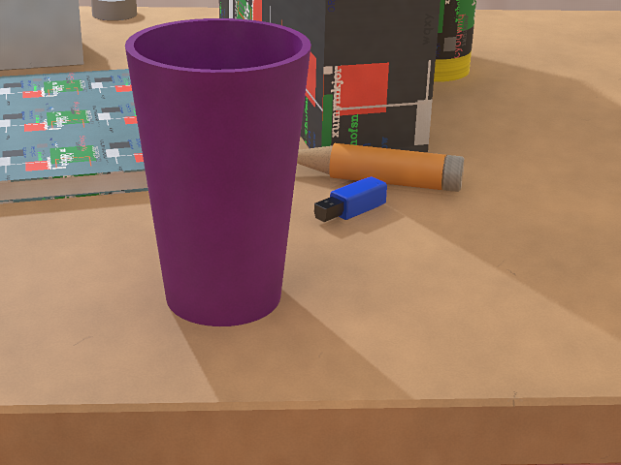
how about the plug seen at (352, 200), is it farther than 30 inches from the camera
no

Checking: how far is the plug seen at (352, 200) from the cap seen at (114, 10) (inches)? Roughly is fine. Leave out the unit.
15

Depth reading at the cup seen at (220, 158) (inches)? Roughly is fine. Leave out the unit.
14

